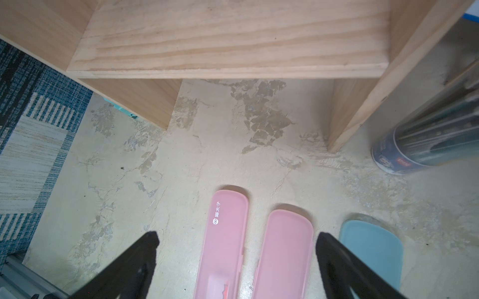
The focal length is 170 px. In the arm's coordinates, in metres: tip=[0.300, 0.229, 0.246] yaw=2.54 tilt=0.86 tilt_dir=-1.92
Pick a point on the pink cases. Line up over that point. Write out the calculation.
Pink cases: at (225, 233)
Where the gripper would land: (272, 226)
Offset right in the image ≈ -0.086 m
Offset up in the image ≈ -0.012 m
Image right, in the arm's axes = (cos(yaw), sin(yaw)) = (cos(2.54), sin(2.54)) = (-0.824, 0.566)
Image up, in the arm's axes = (-sin(yaw), cos(yaw)) = (-0.566, -0.824)
Move = offset right × image right + offset up × image up = -0.086 × (-0.824, 0.566) + (-0.012) × (-0.566, -0.824) = (0.078, -0.039) m
Goal = tip + move = (0.300, 0.229) + (0.078, -0.039) = (0.378, 0.190) m
Length of the move = √(0.078² + (-0.039)²) = 0.087 m
Lined up before moving (within 0.02 m)? 0.087 ≥ 0.02, so no
